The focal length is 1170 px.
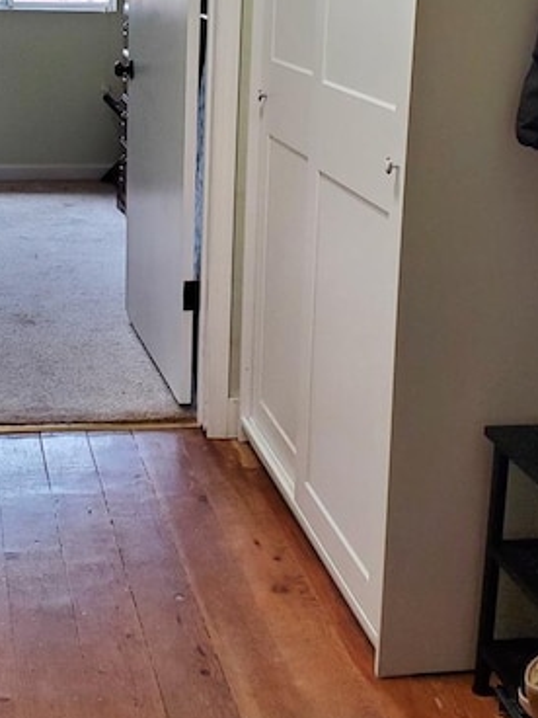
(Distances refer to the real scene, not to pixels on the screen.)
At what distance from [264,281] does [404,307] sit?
968mm

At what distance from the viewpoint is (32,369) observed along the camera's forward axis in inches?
143

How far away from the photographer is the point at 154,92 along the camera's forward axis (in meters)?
3.45

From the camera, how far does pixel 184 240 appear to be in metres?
3.22

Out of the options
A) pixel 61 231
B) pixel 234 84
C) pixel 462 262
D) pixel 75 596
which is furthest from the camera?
pixel 61 231

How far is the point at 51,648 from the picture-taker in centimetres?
229

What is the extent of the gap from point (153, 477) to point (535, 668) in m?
1.29

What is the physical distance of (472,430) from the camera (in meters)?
2.16

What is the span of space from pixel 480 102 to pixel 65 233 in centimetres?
365

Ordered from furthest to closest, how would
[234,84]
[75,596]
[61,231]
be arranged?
[61,231]
[234,84]
[75,596]

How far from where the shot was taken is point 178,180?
321 centimetres

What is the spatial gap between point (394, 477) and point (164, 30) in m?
1.70

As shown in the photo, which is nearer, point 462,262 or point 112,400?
point 462,262

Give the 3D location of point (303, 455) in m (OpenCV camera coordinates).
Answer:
(0.07, 0.21, 2.68)

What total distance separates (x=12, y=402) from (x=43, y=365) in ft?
1.03

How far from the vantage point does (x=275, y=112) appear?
280cm

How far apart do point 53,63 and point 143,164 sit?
3.00 m

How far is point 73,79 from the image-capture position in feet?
21.1

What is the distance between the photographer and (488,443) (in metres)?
2.17

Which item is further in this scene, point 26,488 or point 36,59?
point 36,59

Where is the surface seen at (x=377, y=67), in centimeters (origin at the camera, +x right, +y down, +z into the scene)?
(20, -53, 211)

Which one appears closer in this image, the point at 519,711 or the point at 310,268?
the point at 519,711

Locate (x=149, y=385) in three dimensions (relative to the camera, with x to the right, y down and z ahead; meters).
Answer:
(-0.37, 0.08, 3.57)
